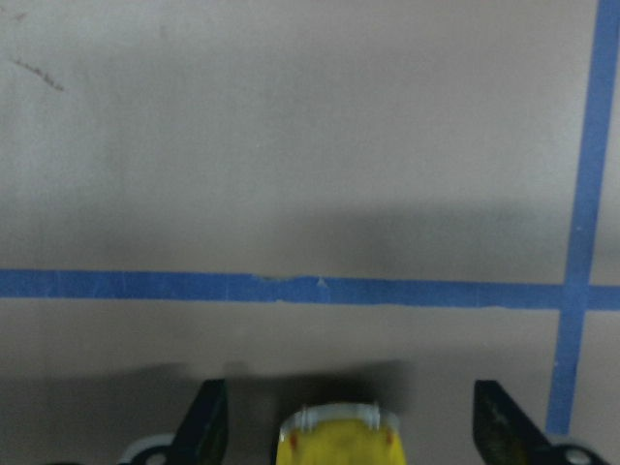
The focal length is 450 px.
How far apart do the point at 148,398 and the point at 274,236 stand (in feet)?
0.247

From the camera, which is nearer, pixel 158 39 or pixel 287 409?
pixel 158 39

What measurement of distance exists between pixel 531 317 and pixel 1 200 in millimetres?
193

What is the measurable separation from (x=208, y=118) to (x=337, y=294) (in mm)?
76

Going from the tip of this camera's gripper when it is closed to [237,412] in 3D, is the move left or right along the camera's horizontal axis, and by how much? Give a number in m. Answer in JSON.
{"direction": "left", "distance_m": 0.040}

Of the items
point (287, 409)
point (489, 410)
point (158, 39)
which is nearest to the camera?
point (489, 410)

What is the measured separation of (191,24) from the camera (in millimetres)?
147

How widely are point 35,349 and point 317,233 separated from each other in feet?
0.354

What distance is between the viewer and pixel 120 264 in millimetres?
157

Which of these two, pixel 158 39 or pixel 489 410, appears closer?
pixel 489 410

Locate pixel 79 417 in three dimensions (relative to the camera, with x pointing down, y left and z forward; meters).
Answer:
(0.067, 0.085, 0.163)

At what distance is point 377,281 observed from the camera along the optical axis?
0.164m

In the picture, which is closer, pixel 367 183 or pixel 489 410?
pixel 489 410

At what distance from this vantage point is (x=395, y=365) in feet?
0.554

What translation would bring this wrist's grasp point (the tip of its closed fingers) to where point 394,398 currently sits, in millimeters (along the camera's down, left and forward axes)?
(5, -19, 10)

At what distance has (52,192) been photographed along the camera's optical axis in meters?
0.152

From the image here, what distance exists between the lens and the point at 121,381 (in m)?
0.162

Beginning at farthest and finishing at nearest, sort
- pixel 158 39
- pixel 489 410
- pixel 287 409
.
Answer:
pixel 287 409 > pixel 158 39 > pixel 489 410

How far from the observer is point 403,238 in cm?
16.2

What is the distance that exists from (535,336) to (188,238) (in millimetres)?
134

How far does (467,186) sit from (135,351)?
13.3 centimetres

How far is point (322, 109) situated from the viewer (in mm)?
154

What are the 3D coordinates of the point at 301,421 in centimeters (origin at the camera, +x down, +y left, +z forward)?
(6.6, 0.4, 15.8)

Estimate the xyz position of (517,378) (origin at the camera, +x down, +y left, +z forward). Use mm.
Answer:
(55, -79, 173)

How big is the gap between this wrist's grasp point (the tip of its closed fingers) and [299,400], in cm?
2.0

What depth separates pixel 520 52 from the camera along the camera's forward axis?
156mm
